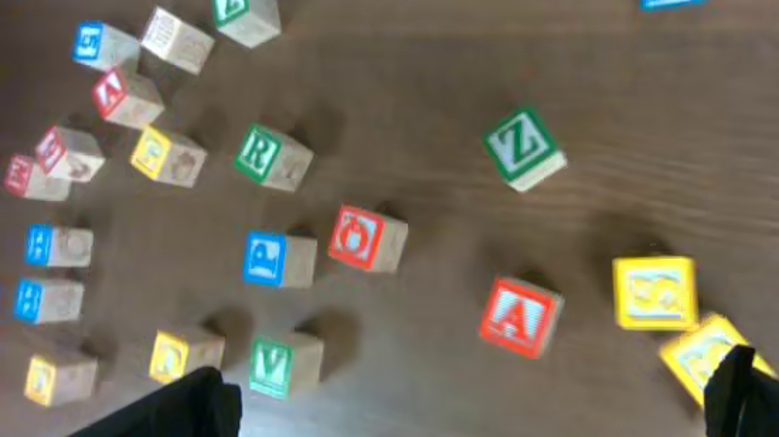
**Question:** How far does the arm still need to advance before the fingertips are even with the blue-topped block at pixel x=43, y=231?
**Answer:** approx. 24.7 centimeters

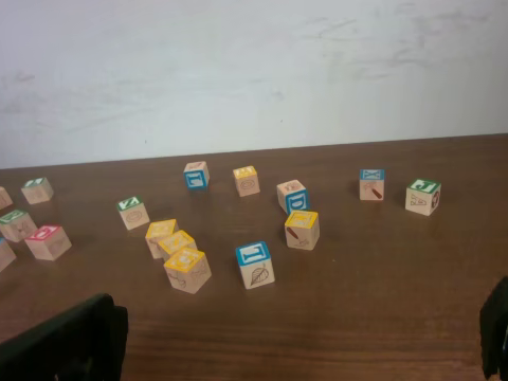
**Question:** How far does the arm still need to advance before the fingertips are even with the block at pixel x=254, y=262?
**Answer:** approx. 19.7 centimeters

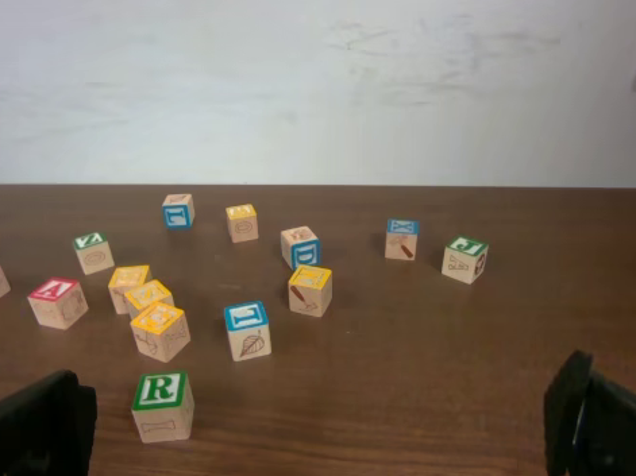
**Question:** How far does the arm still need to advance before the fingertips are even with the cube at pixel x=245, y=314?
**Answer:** approx. 21.1 centimeters

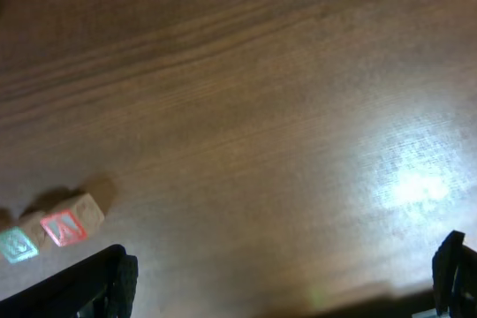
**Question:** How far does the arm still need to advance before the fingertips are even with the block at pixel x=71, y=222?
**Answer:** approx. 12.4 centimeters

